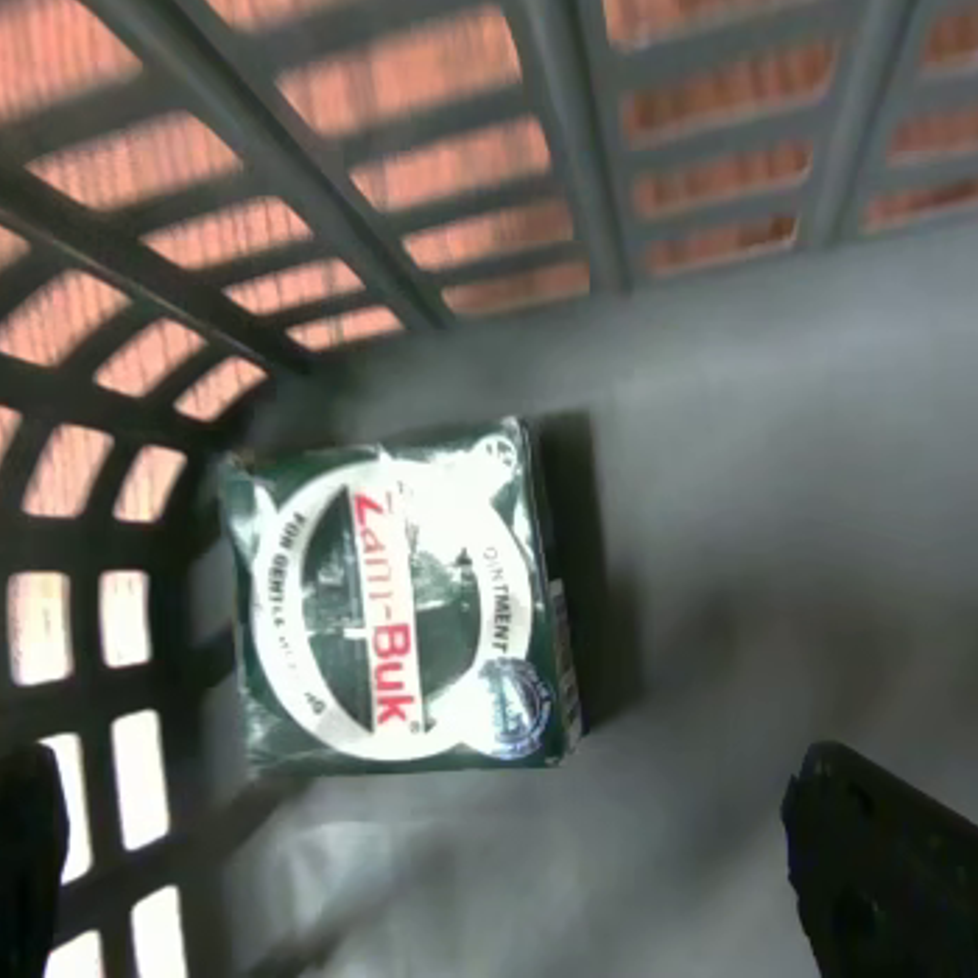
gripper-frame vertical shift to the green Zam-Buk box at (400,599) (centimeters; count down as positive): 2.3
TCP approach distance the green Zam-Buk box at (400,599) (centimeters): 7.2
